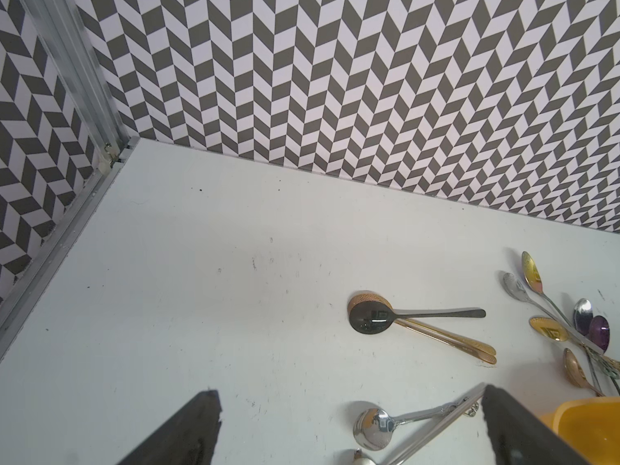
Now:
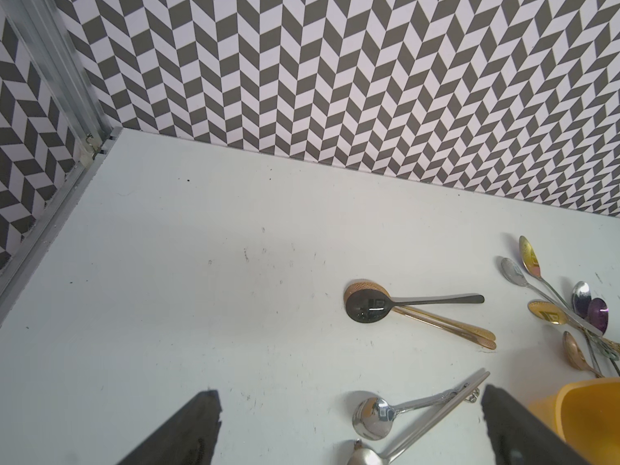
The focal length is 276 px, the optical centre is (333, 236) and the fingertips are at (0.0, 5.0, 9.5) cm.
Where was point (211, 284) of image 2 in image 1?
[220, 291]
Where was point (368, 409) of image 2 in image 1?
[369, 419]
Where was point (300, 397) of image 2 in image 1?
[303, 405]
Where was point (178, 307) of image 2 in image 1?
[187, 312]
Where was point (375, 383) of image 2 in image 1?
[376, 394]
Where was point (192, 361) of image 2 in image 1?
[199, 366]
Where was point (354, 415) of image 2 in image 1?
[355, 425]
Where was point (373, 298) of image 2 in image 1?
[376, 309]
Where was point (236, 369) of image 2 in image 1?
[242, 375]
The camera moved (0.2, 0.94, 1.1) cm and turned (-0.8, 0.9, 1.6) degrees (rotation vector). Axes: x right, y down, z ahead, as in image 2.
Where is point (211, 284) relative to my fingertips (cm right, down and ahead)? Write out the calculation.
Same point in image 1: (220, 291)
Lens distortion: small
With the camera's turn undone = (220, 291) rotated by (0.8, -0.9, -1.6) degrees = (217, 291)
Disparity in y = 291 − 284 = 7 px, too small to triangulate
Depth by eye ≈ 32.3 cm
Right of the camera ≈ -14.4 cm
Down from the camera ≈ 5.3 cm
From the fingertips = (right, down, depth) − fingertips = (-14.4, 5.3, 32.3) − (0.0, 5.0, 9.5) = (-14.4, 0.3, 22.8) cm
Between the fingers? no
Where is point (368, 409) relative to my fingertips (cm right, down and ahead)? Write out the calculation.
Same point in image 1: (369, 419)
Lens distortion: small
With the camera's turn undone = (369, 419) rotated by (0.8, -0.9, -1.6) degrees = (369, 412)
Disparity in y = 412 − 409 = 3 px, too small to triangulate
Depth by eye ≈ 28.1 cm
Right of the camera ≈ 3.5 cm
Down from the camera ≈ 16.5 cm
From the fingertips = (right, down, depth) − fingertips = (3.5, 16.5, 28.1) − (0.0, 5.0, 9.5) = (3.5, 11.5, 18.6) cm
Between the fingers? no
